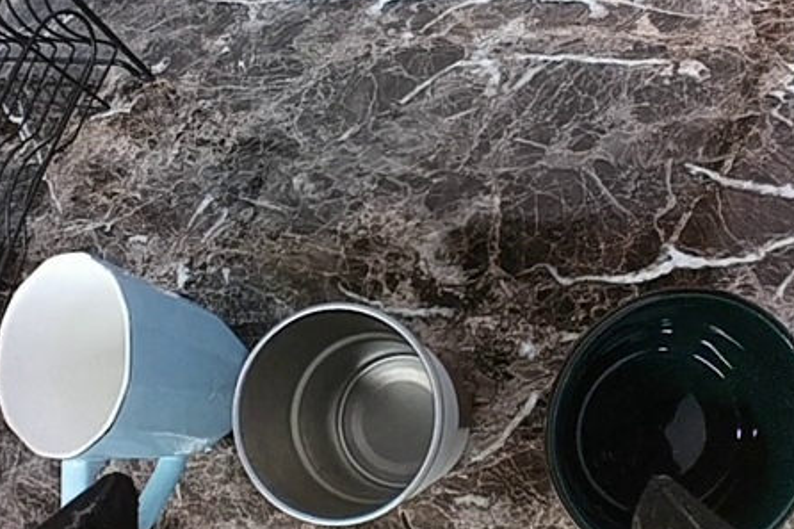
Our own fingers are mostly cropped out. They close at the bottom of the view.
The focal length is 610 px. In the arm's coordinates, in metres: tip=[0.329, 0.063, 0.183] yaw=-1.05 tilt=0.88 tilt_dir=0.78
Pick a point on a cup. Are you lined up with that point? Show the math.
Cup: pixel (349, 423)
Going straight down, the gripper lands at: (511, 474)
Gap right in the image ≈ -0.076 m
Gap up in the image ≈ 0.025 m
Image right, in the arm's axes = (cos(yaw), sin(yaw)) = (cos(-1.05), sin(-1.05)) = (0.498, -0.867)
Image up, in the arm's axes = (-sin(yaw), cos(yaw)) = (0.867, 0.498)
Move = gap right × image right + gap up × image up = -0.076 × (0.498, -0.867) + 0.025 × (0.867, 0.498) = (-0.016, 0.078) m
Goal = tip + move = (0.329, 0.063) + (-0.016, 0.078) = (0.313, 0.141) m
Distance to move = √((-0.016)² + 0.078²) = 0.080 m
Lined up (within 0.02 m)? 0.080 ≥ 0.02, so no
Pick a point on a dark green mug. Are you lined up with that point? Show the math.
Dark green mug: pixel (689, 387)
Going straight down, the gripper lands at: (511, 474)
Gap right in the image ≈ 0.080 m
Gap up in the image ≈ 0.030 m
Image right, in the arm's axes = (cos(yaw), sin(yaw)) = (cos(-1.05), sin(-1.05)) = (0.498, -0.867)
Image up, in the arm's axes = (-sin(yaw), cos(yaw)) = (0.867, 0.498)
Move = gap right × image right + gap up × image up = 0.080 × (0.498, -0.867) + 0.030 × (0.867, 0.498) = (0.066, -0.054) m
Goal = tip + move = (0.329, 0.063) + (0.066, -0.054) = (0.395, 0.009) m
Distance to move = √(0.066² + (-0.054)²) = 0.085 m
Lined up (within 0.02 m)? 0.085 ≥ 0.02, so no
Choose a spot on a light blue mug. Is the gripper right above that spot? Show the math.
Light blue mug: pixel (100, 373)
Going straight down, the gripper lands at: (511, 474)
Gap right in the image ≈ -0.143 m
Gap up in the image ≈ 0.036 m
Image right, in the arm's axes = (cos(yaw), sin(yaw)) = (cos(-1.05), sin(-1.05)) = (0.498, -0.867)
Image up, in the arm's axes = (-sin(yaw), cos(yaw)) = (0.867, 0.498)
Move = gap right × image right + gap up × image up = -0.143 × (0.498, -0.867) + 0.036 × (0.867, 0.498) = (-0.040, 0.142) m
Goal = tip + move = (0.329, 0.063) + (-0.040, 0.142) = (0.289, 0.205) m
Distance to move = √((-0.040)² + 0.142²) = 0.148 m
Lined up (within 0.02 m)? 0.148 ≥ 0.02, so no
